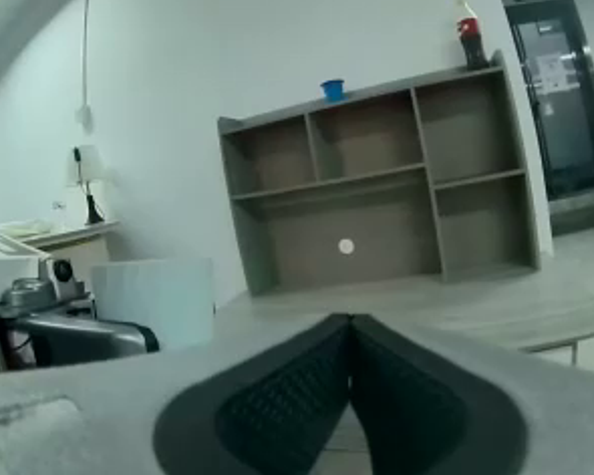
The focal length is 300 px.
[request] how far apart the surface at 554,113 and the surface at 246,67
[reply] ~355.4 centimetres
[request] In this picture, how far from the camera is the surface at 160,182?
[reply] ~126.8 centimetres
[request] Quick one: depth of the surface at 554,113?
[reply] ~249.1 centimetres
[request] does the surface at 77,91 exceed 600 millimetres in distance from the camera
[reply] Yep
